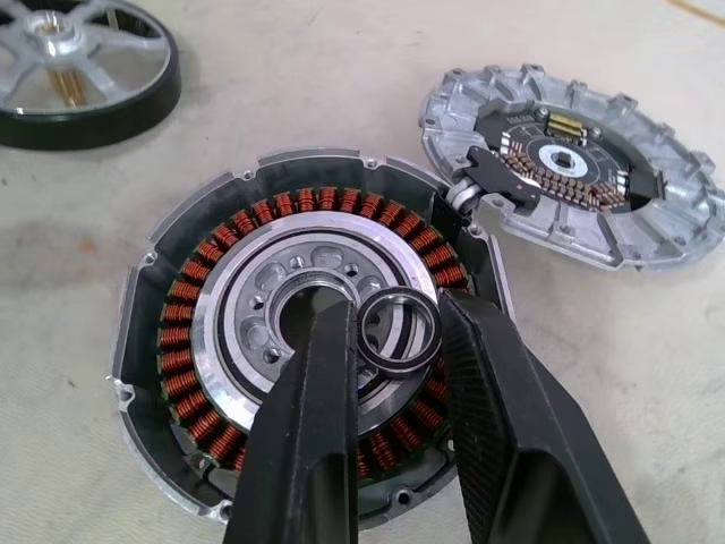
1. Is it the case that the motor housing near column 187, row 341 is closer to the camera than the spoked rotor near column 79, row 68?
Yes
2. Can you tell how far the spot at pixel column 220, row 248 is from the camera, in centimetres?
Roughly 11.2 centimetres
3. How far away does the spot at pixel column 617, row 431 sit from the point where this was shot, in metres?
Roughly 0.106 metres
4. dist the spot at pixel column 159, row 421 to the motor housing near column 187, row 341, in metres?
Roughly 0.018 metres
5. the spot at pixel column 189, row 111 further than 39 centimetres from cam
No
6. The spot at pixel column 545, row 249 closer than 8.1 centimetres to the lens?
No
